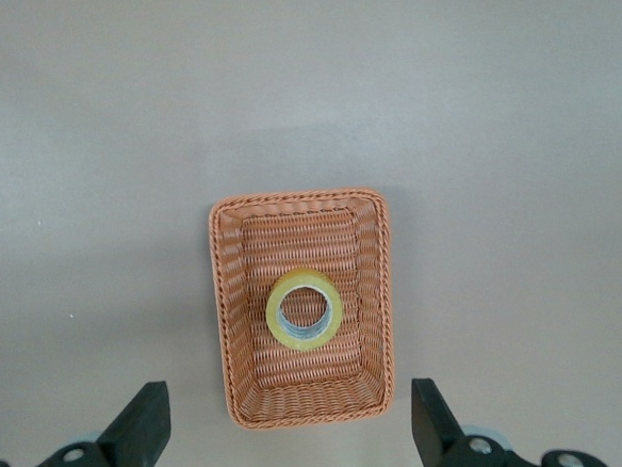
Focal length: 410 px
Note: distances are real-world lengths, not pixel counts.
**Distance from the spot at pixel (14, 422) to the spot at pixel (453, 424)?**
765 mm.

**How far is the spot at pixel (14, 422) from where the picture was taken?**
640 mm.

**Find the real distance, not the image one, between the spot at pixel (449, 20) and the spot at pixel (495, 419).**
634 mm.

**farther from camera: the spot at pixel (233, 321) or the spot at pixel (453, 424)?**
The spot at pixel (233, 321).

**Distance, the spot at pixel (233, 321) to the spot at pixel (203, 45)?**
393 mm.

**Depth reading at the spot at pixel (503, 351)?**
662 mm.

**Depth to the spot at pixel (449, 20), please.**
590 mm.

